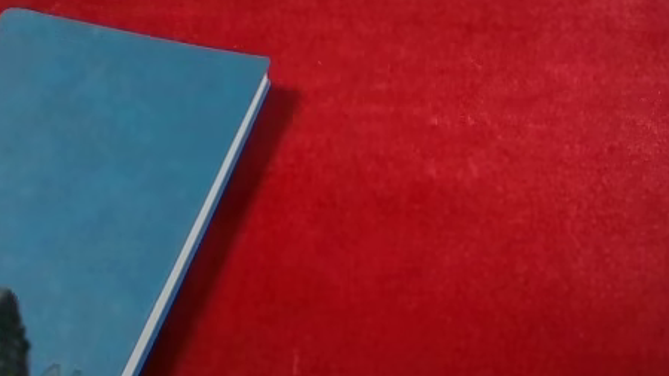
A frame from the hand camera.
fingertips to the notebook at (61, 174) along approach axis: 28.4cm
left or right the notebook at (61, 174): left
